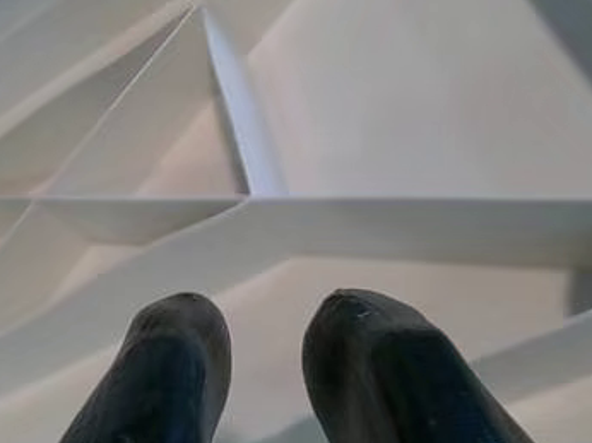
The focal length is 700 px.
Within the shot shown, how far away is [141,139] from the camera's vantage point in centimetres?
21.8

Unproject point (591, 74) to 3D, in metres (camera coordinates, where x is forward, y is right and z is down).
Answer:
(0.171, 0.068, -0.034)

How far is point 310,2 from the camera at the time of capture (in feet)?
0.772

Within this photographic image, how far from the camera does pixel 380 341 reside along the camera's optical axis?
0.258ft

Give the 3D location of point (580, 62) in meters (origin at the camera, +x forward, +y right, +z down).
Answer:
(0.174, 0.067, -0.037)

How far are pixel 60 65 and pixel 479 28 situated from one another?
157mm

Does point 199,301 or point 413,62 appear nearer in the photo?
point 199,301

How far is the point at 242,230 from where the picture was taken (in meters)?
0.180

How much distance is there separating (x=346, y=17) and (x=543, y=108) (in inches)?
3.01

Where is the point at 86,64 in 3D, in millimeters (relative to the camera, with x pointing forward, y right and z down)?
(265, -81, -61)

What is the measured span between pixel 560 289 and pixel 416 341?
0.271 feet

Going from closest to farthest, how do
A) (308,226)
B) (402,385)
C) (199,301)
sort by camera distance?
(402,385)
(199,301)
(308,226)

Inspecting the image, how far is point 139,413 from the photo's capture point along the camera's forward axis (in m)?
0.066

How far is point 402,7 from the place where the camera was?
0.705 ft

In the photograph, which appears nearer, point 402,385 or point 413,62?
point 402,385

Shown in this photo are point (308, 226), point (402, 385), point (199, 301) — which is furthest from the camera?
point (308, 226)

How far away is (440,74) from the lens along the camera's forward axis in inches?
7.61

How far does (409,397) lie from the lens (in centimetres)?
7.0

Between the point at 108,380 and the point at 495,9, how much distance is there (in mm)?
162

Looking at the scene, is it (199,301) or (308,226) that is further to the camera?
(308,226)

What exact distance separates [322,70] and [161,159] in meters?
0.056

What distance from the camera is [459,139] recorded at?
17.7 centimetres

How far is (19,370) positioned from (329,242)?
0.095m
